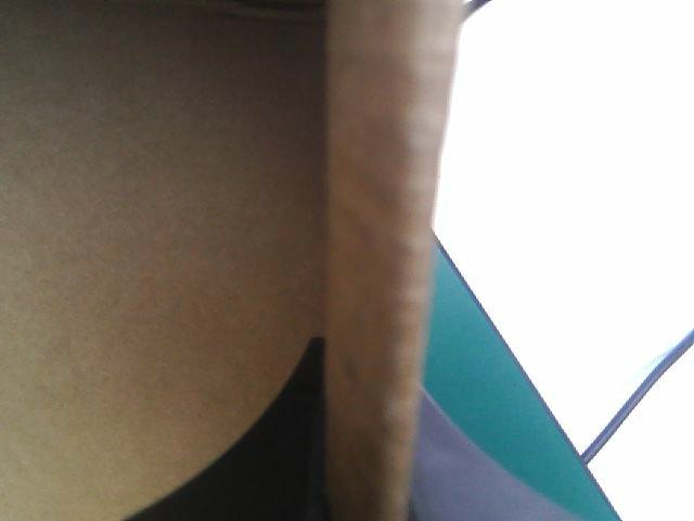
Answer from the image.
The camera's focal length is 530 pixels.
| range to pixel 197,255 | 14.6 centimetres |
| spatial distance pixel 347,409 to pixel 104,394 | 9.2 centimetres |
| distance from camera to pixel 61,357 | 15.0 centimetres |
| pixel 203,446 distance from lens | 16.1 centimetres |
| pixel 229,290 camera range | 14.9 centimetres |
| pixel 433,470 distance from viewpoint | 7.1 centimetres |
| camera depth of pixel 347,409 | 9.4 centimetres |
| pixel 104,394 distance from viewpoint | 15.4 centimetres |
